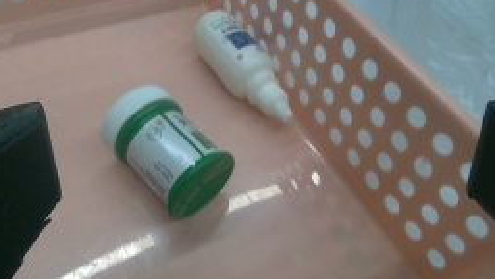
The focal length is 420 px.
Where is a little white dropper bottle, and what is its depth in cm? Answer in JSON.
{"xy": [241, 62], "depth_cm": 23.4}
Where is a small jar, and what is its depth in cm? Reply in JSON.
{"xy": [151, 135], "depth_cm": 19.0}
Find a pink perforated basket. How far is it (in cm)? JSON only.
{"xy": [343, 262], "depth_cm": 20.1}
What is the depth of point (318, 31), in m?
0.20
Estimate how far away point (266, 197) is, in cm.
21.8
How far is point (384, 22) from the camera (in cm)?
31.8
